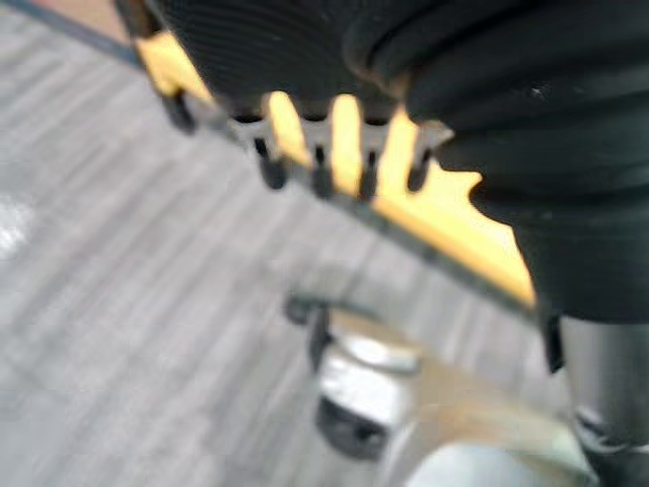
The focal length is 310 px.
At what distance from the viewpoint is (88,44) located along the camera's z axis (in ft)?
2.24

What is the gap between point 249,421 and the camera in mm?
498

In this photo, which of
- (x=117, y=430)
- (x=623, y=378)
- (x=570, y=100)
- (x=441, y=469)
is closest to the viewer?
(x=570, y=100)

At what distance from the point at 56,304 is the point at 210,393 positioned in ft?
0.97

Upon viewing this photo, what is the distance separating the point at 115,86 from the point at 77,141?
0.496 ft

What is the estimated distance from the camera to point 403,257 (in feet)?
2.06

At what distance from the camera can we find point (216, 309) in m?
0.54

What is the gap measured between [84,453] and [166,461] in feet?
0.39

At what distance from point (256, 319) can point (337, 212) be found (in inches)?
10.44

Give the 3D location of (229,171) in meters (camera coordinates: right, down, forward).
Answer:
(-0.215, -0.167, 0.629)

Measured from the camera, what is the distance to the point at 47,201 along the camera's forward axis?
56.0cm

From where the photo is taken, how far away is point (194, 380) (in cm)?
50.3

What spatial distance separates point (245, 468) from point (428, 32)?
585 mm

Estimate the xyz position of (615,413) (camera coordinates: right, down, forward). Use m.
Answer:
(0.136, 0.078, 0.147)

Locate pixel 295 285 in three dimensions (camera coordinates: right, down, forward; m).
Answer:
(-0.072, 0.061, 0.574)

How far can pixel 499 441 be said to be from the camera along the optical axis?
0.622ft

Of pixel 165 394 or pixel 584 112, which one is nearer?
pixel 584 112

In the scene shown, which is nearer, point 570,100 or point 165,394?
point 570,100

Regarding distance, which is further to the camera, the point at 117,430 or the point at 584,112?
the point at 117,430

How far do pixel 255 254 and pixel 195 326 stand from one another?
0.16 meters

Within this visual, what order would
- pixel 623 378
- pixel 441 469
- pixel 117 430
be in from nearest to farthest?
pixel 623 378 < pixel 441 469 < pixel 117 430

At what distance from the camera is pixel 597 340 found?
0.13m

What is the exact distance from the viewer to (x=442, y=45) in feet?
0.20
